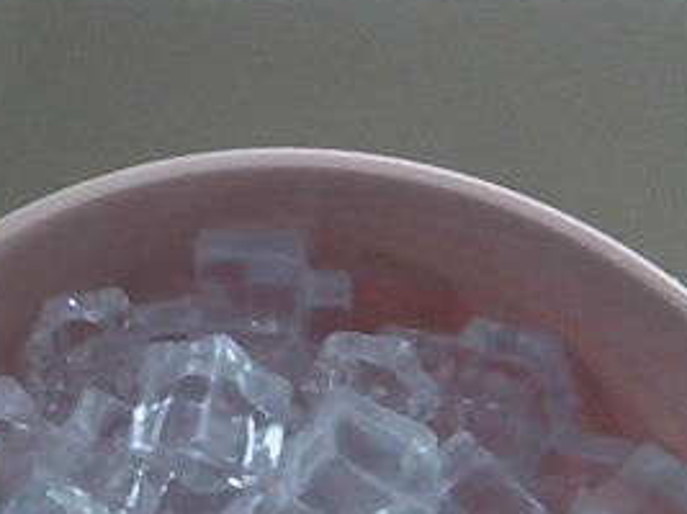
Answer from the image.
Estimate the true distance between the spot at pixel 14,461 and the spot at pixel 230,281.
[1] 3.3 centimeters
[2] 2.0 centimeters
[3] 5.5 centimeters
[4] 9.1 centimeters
[3]
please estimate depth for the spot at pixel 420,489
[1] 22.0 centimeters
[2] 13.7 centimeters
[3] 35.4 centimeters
[1]
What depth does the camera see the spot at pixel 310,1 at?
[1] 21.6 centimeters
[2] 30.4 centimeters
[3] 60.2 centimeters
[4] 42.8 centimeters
[2]
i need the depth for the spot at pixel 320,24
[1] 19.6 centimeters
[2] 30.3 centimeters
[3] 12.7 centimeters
[2]
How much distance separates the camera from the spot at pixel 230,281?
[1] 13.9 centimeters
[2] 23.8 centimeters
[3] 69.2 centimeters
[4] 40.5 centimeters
[2]
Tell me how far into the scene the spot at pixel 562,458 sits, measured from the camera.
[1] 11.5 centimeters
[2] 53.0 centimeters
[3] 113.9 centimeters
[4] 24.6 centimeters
[4]
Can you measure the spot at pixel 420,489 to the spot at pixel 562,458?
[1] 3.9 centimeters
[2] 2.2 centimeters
[1]
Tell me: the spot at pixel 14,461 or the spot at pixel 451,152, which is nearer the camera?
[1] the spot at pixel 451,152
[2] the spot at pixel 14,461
[2]
